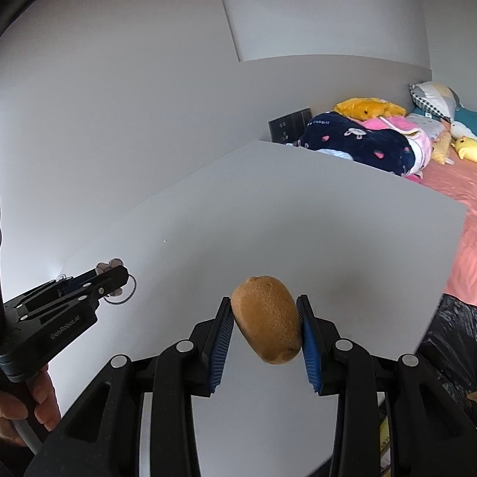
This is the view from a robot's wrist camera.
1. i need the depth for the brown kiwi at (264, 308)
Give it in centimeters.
10.0
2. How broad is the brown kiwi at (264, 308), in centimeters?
2.8
